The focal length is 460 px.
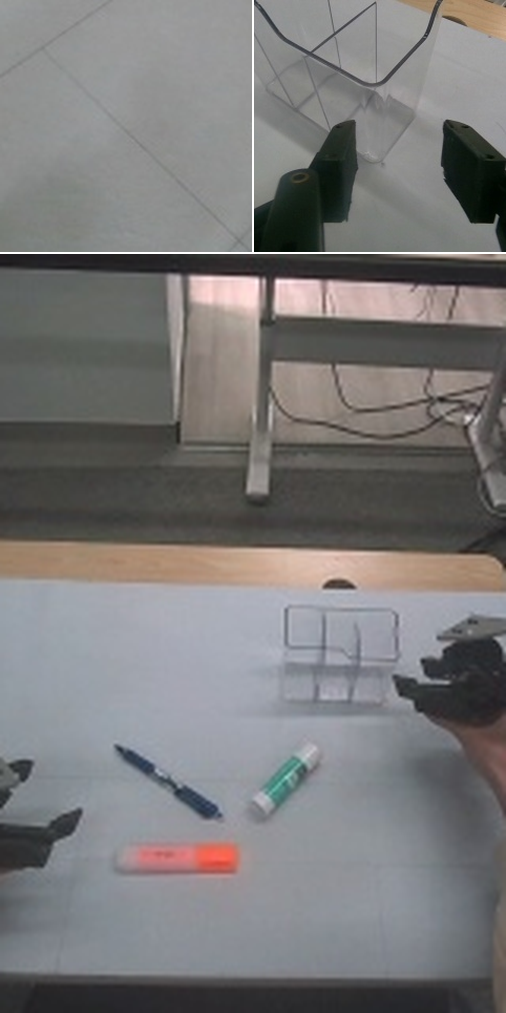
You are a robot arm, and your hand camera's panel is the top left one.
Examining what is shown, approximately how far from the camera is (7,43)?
166mm

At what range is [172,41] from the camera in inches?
6.88

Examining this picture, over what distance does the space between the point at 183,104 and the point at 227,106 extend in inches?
0.60

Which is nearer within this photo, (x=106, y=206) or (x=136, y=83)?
(x=106, y=206)

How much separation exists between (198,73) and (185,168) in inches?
1.48

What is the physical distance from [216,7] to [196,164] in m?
0.07

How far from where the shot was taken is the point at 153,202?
0.15 metres

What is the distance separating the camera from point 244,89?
0.17 metres

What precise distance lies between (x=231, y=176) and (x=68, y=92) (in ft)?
0.20

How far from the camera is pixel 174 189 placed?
0.15m

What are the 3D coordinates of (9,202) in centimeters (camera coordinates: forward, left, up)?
(14.0, 3.6, -2.4)

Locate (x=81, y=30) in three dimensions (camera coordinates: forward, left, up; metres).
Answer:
(0.172, 0.017, 0.036)

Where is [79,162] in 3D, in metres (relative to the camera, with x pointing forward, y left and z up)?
(0.149, 0.015, -0.012)

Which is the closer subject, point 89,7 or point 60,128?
point 60,128

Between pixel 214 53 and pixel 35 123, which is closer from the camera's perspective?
pixel 35 123

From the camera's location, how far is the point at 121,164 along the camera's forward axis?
150 millimetres

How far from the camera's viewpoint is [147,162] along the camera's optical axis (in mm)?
152

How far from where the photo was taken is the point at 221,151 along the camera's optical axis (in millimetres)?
156

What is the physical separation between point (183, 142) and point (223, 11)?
6.0 centimetres

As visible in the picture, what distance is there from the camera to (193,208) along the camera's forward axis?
0.481 feet
